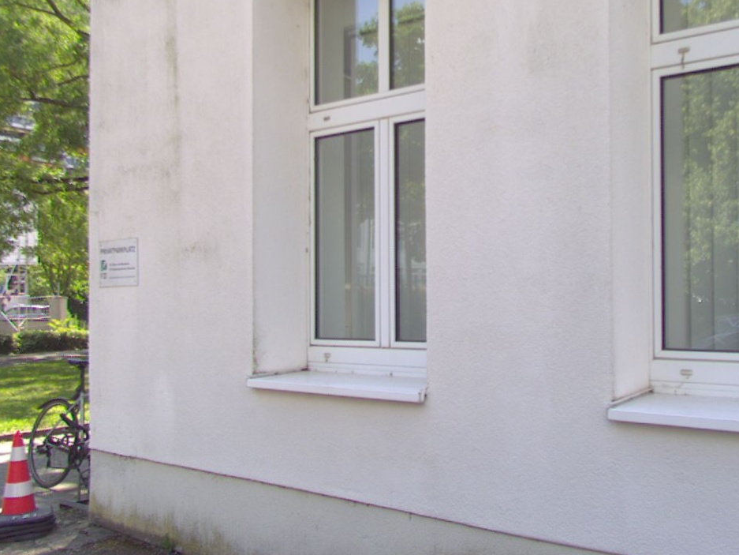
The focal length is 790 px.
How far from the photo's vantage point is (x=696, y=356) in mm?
3045

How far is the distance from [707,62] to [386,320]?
2431mm

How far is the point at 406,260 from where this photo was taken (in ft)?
13.5

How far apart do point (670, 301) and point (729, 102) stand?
101 cm

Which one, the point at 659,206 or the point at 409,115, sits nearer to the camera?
the point at 659,206

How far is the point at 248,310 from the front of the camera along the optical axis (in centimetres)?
420

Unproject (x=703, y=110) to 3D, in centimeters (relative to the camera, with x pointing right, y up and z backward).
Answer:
(149, 72, -339)

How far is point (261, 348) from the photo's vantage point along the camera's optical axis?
4.18 m

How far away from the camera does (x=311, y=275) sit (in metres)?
4.47

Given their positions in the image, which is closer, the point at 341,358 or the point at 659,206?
the point at 659,206

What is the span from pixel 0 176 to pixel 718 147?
20090 mm

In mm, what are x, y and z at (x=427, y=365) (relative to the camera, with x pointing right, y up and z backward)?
(293, -426, -3895)

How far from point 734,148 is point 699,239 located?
0.58 meters

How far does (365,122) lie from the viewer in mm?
4211

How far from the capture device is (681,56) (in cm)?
310

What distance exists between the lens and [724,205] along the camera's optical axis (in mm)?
3322

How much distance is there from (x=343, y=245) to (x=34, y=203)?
68.9 feet

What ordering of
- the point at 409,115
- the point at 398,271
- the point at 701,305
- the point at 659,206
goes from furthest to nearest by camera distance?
the point at 398,271
the point at 409,115
the point at 701,305
the point at 659,206

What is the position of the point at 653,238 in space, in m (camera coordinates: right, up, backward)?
(1.15, 0.16, -3.11)

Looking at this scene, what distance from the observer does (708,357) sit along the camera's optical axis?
9.94 feet

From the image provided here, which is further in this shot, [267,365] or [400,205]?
[400,205]

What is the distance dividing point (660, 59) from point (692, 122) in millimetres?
361

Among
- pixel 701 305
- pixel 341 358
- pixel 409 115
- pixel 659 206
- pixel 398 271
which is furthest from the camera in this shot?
pixel 398 271
